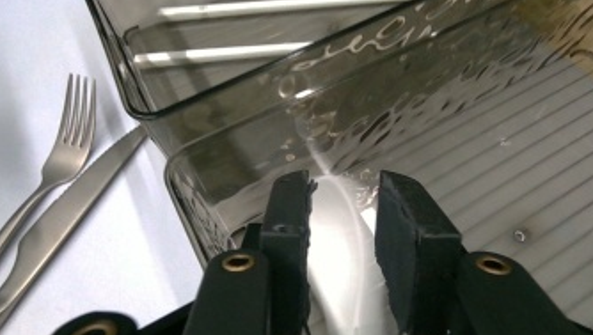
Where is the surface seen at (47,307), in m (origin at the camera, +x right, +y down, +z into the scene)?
(-0.120, 0.068, 0.186)

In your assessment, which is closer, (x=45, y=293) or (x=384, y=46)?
(x=384, y=46)

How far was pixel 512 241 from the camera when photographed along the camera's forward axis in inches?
7.09

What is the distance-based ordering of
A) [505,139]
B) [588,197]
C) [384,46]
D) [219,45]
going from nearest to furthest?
[384,46], [588,197], [505,139], [219,45]

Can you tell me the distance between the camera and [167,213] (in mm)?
205

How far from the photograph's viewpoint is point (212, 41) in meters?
0.265

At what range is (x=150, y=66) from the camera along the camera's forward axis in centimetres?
25.6

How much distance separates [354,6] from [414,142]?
0.372ft

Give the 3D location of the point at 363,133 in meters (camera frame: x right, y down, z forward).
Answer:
(0.034, -0.017, 0.198)

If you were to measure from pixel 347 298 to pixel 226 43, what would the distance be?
7.19 inches

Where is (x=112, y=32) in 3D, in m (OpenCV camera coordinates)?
(-0.084, -0.062, 0.179)

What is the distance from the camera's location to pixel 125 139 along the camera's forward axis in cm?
22.9

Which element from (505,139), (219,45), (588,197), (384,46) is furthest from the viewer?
(219,45)

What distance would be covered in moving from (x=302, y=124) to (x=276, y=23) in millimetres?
122

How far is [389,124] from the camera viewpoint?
20.3cm

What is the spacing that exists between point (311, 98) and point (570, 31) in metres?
0.167

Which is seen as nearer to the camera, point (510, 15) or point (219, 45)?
point (510, 15)

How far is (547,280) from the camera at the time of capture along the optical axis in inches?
6.62

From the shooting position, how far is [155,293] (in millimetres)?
185

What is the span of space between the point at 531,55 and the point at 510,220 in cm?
10.1

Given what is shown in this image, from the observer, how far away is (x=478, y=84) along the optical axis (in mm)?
212

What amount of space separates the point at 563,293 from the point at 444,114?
0.349ft

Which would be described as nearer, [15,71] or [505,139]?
[505,139]
